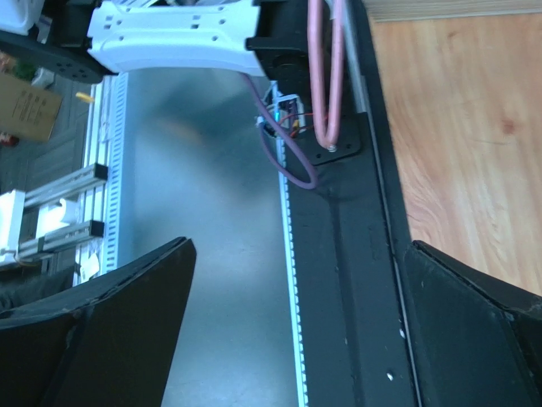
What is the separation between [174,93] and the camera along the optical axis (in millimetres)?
662

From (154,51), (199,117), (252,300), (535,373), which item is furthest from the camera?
(199,117)

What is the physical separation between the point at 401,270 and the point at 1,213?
77.1 cm

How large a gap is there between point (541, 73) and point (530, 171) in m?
0.102

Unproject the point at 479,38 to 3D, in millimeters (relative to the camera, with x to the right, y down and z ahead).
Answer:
(229, -182, 379)

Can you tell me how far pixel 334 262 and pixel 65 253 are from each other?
22.03 inches

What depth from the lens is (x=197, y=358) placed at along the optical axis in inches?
19.70

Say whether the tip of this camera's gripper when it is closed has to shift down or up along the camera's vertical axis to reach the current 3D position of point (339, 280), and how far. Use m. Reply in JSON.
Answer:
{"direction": "down", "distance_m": 0.071}

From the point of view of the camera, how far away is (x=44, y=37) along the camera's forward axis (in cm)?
40.2

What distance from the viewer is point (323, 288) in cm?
41.8

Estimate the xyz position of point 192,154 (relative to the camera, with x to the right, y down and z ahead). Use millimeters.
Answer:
(-125, -80, 600)

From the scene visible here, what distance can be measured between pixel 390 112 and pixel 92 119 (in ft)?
2.122

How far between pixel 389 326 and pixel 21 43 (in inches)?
18.82

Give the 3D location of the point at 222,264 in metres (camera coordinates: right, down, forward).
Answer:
(-0.066, 0.084, 0.512)

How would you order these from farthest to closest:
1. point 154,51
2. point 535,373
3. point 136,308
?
point 154,51
point 136,308
point 535,373

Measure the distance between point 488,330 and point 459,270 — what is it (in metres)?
0.024

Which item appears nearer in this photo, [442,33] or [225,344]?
[442,33]

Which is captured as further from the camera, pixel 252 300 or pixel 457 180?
pixel 252 300

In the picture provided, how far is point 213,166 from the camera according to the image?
566 mm

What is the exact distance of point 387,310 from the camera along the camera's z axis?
0.373m

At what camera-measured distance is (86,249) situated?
2.271 ft

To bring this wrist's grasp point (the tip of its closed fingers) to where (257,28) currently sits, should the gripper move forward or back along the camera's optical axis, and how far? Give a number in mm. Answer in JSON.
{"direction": "forward", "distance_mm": 206}

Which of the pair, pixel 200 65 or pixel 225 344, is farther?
pixel 225 344

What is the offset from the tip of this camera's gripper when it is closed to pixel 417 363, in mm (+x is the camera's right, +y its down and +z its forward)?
(133, 142, 199)

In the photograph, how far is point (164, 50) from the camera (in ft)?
1.270

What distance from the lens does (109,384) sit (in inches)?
3.43

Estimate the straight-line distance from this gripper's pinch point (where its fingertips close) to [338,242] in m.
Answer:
0.281
